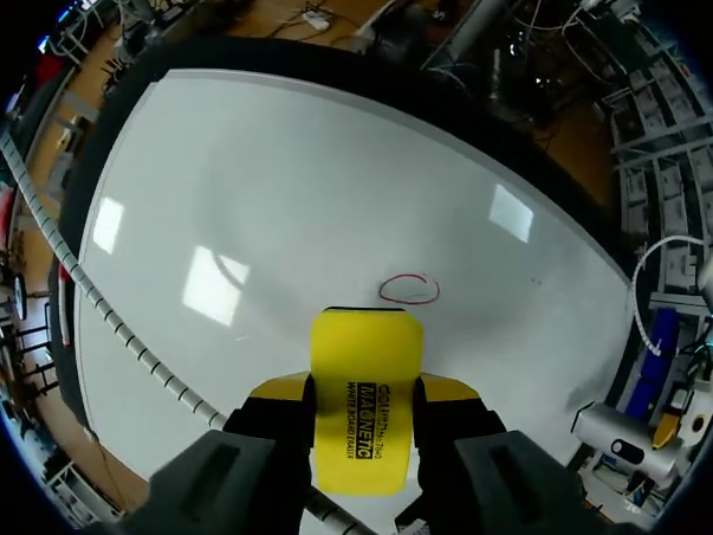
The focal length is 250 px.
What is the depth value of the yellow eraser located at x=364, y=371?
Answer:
9.5 cm
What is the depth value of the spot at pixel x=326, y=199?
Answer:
19.4 cm
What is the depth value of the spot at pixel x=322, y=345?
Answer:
9.7 cm
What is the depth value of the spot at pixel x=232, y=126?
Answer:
18.5 cm
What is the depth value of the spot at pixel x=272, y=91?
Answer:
18.8 cm
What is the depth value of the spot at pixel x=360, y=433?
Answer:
9.2 cm
